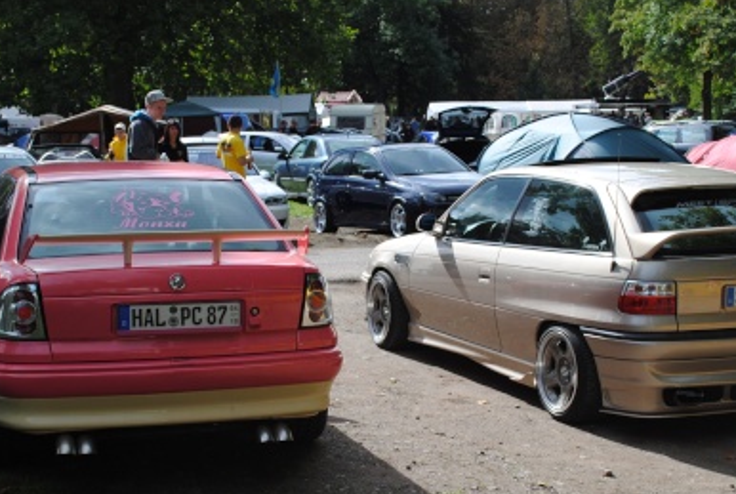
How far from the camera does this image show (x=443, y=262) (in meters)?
8.99

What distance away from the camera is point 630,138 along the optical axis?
20280 mm

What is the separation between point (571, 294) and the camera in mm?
7397

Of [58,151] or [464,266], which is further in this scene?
[58,151]

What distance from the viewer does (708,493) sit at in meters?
6.12

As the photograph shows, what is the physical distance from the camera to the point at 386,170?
19.7m

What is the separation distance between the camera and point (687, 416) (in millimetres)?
7440

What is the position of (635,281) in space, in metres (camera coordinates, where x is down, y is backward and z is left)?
(0.20, -6.96, -1.52)

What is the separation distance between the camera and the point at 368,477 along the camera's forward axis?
6319mm

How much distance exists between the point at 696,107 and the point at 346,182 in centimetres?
5378

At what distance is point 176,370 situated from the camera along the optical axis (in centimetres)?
565

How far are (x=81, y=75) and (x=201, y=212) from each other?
3181 centimetres

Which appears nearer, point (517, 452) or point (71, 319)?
point (71, 319)

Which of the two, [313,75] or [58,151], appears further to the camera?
[313,75]

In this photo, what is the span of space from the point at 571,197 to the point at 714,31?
49872 mm

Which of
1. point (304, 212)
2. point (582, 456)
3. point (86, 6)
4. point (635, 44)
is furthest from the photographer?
point (635, 44)

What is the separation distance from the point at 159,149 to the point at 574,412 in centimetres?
763

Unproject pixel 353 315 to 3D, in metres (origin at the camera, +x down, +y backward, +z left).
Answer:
(0.67, -11.87, 0.14)

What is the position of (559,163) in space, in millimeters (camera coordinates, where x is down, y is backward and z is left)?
(-674, -9853, -1539)

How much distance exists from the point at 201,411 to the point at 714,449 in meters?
3.08

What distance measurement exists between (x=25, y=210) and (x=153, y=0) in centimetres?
3136

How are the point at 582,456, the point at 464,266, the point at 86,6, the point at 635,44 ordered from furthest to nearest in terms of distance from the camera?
1. the point at 635,44
2. the point at 86,6
3. the point at 464,266
4. the point at 582,456

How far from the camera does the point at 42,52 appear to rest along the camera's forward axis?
115ft
